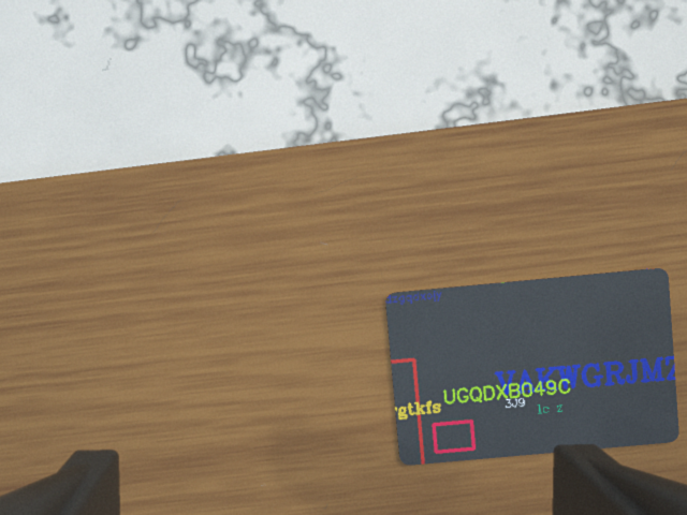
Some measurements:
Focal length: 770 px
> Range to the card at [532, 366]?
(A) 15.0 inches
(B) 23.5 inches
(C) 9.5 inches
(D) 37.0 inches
C
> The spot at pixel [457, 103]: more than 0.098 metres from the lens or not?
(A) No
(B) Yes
B
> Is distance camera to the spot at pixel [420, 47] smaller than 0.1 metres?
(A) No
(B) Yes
A
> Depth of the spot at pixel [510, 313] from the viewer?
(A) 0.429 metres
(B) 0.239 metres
B
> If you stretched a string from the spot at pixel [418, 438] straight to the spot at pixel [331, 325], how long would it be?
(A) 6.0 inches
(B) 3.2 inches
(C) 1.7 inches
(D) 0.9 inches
C
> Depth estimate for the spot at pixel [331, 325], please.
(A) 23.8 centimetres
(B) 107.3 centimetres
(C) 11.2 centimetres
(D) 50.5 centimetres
A
